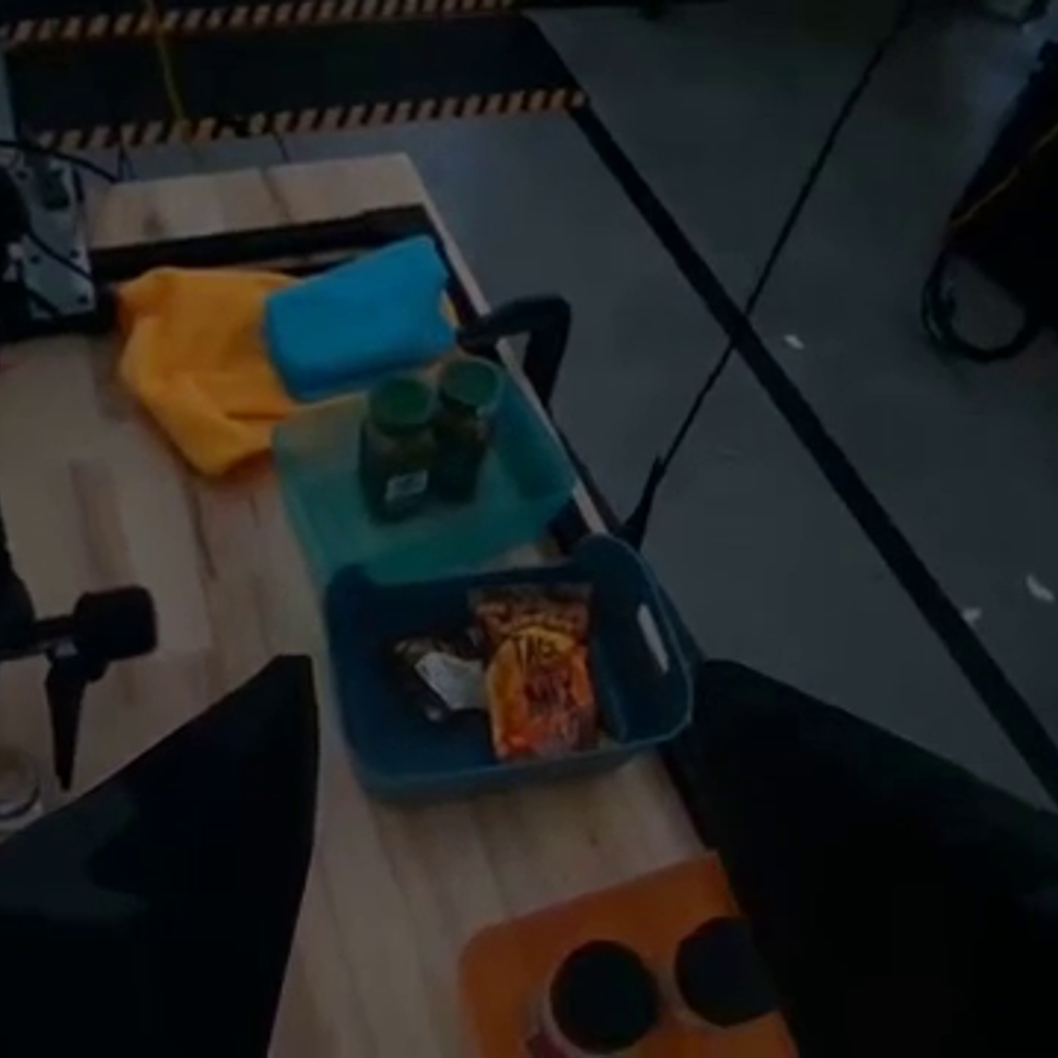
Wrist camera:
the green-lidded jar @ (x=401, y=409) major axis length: 9.8 cm
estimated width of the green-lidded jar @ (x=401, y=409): 4.9 cm
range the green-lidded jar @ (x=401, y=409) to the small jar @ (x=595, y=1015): 37.7 cm
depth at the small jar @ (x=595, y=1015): 41.7 cm
